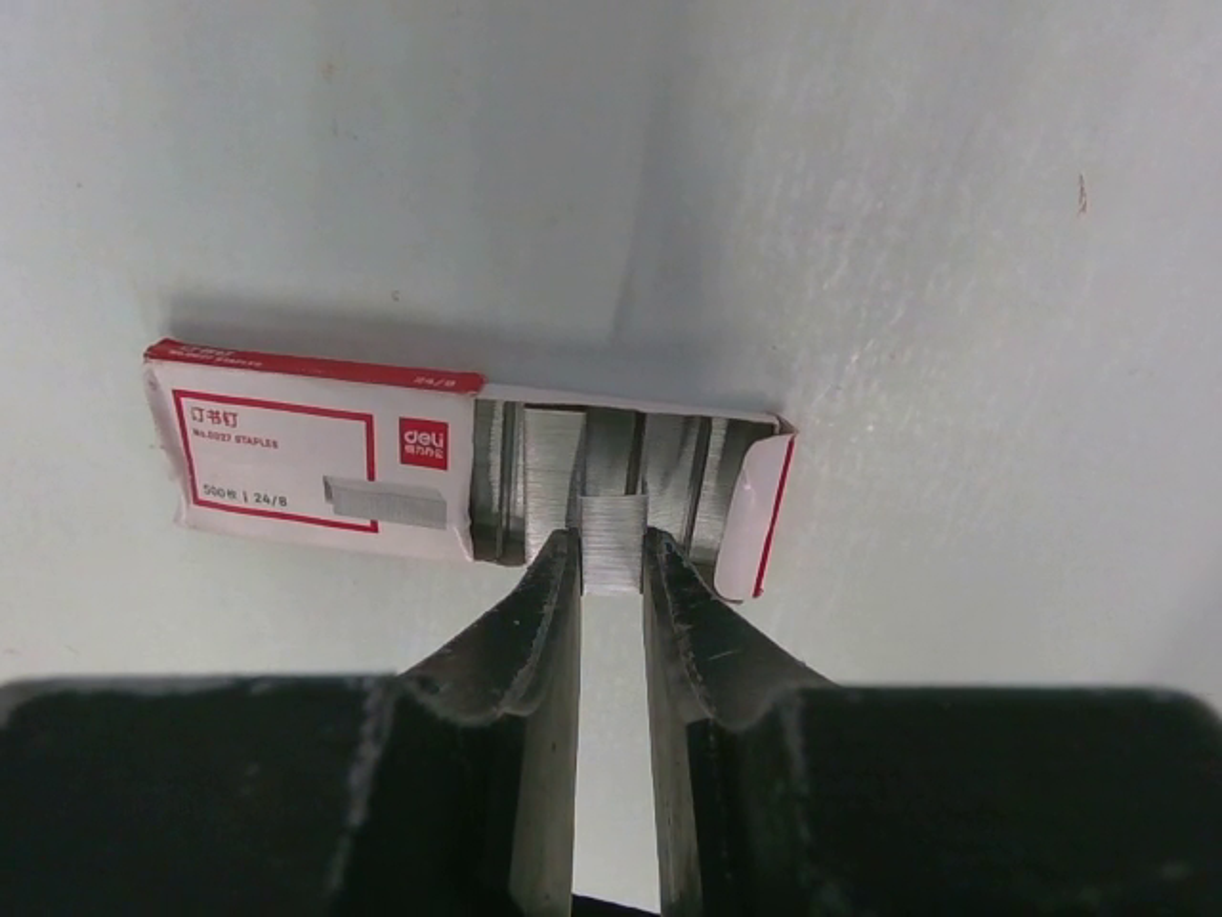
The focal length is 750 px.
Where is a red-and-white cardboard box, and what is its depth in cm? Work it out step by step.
Pixel: (281, 444)
Opposite edges: (449, 559), (472, 373)
Size in pixels = sqrt((472 - 449)**2 + (559 - 373)**2) = 187 px
True size ~ 3.9 cm
Depth = focal length * true size / size in pixels = 750 * 3.9 / 187 = 15.6 cm
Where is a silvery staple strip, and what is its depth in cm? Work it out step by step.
Pixel: (401, 505)
Opposite edges: (325, 495), (444, 510)
Size in pixels = sqrt((444 - 325)**2 + (510 - 495)**2) = 120 px
True size ~ 2.5 cm
Depth = focal length * true size / size in pixels = 750 * 2.5 / 120 = 15.6 cm
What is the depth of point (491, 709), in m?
0.066
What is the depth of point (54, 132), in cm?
13.9
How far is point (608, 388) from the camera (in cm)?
15.0
